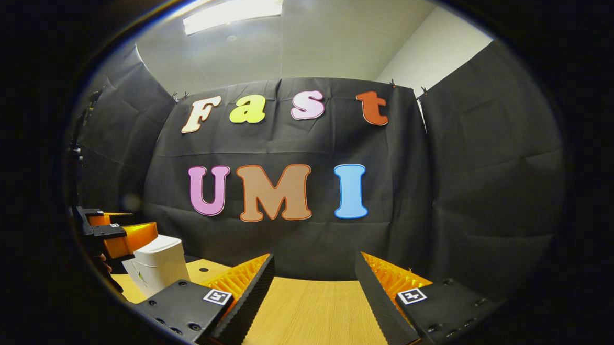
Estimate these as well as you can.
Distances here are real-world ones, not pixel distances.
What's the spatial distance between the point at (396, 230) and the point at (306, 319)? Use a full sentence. The straight-line distance between the point at (396, 230) and the point at (306, 319) is 58 cm.
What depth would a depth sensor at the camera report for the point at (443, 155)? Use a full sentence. The z-distance from the camera to the point at (443, 155) is 67 cm.
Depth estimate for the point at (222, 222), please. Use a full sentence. In this image, the depth of the point at (222, 222) is roughly 77 cm.
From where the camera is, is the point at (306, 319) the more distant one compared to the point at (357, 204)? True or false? false
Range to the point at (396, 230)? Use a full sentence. The distance between the lens and the point at (396, 230) is 68 cm.
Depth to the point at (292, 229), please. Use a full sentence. The point at (292, 229) has a depth from the camera of 74 cm.
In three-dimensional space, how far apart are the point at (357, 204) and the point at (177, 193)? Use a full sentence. The real-world distance between the point at (357, 204) and the point at (177, 193) is approximately 96 cm.
